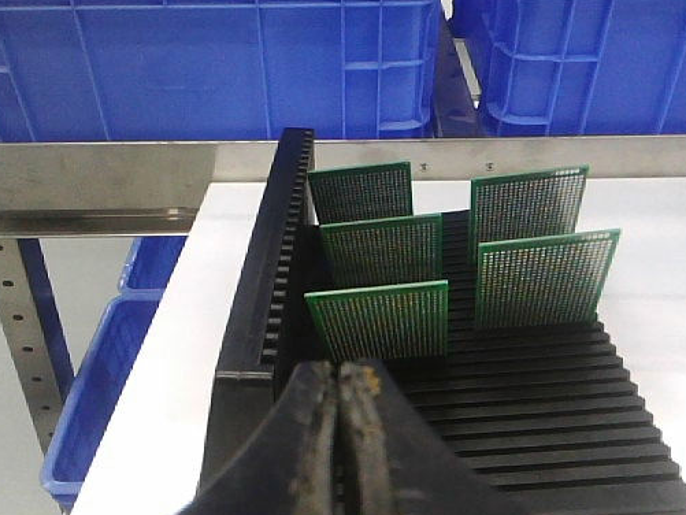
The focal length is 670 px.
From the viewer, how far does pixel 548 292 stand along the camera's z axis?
331mm

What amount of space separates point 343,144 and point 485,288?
0.933ft

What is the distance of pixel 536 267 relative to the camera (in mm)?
314

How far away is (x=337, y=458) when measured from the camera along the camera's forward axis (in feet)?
0.37

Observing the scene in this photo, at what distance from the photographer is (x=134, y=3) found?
506 millimetres

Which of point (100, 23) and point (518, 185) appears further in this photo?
point (100, 23)

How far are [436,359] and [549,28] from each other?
0.32 meters

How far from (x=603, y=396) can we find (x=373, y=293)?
0.388ft

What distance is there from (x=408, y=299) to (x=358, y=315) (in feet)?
0.08

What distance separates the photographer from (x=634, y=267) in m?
0.46

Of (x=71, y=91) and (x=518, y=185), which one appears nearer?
(x=518, y=185)

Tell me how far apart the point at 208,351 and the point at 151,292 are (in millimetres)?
645

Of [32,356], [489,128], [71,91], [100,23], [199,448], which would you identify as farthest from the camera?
[32,356]

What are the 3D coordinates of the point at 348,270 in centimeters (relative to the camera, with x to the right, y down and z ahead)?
(0.3, 0.7, 36.0)

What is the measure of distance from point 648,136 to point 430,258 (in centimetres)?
32.0

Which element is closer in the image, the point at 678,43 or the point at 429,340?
the point at 429,340

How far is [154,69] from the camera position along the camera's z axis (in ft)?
1.78

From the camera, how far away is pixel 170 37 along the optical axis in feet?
1.72

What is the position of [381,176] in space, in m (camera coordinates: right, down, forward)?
(0.022, -0.047, 0.389)

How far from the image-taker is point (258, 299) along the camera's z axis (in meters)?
0.27

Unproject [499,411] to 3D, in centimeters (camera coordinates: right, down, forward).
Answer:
(7.0, 6.9, 30.3)

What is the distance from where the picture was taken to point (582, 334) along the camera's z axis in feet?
1.13

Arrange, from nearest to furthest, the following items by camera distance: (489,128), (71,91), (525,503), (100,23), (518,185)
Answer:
(525,503) → (518,185) → (100,23) → (71,91) → (489,128)
